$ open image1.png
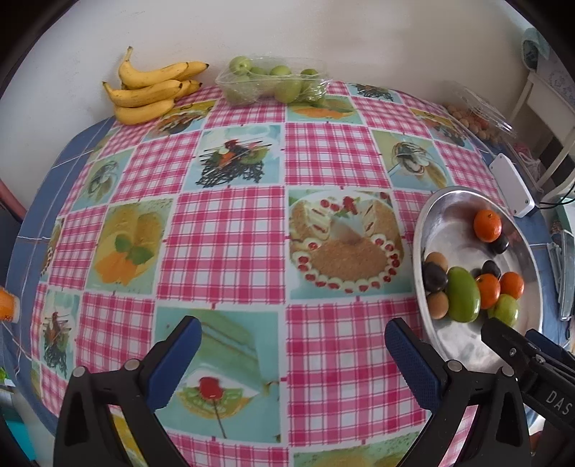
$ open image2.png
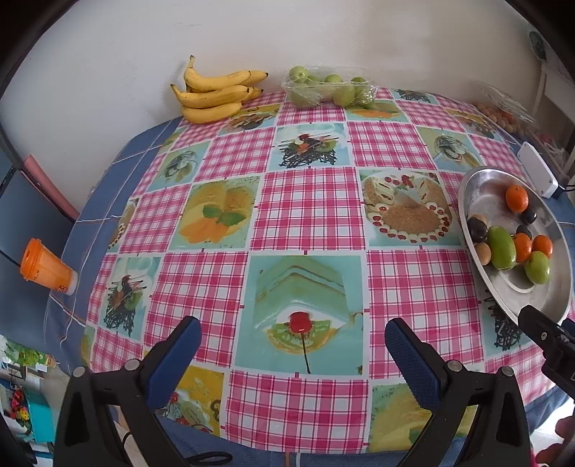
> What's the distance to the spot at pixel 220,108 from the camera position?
roughly 392mm
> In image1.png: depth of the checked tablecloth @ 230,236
roughly 204mm
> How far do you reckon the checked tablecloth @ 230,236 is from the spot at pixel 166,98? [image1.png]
roughly 341mm
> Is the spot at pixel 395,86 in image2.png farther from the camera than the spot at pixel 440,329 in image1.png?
yes
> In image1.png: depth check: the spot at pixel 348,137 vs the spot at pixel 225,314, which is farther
the spot at pixel 348,137
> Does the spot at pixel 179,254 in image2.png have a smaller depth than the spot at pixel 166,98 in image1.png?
yes
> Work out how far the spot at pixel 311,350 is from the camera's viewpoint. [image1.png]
roughly 162mm
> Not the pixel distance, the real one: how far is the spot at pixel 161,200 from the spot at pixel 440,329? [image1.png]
roughly 328mm
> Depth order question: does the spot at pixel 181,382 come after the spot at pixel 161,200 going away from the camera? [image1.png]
no
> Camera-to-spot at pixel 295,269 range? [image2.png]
roughly 217mm
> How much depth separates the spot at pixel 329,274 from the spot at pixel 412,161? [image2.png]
roughly 51mm
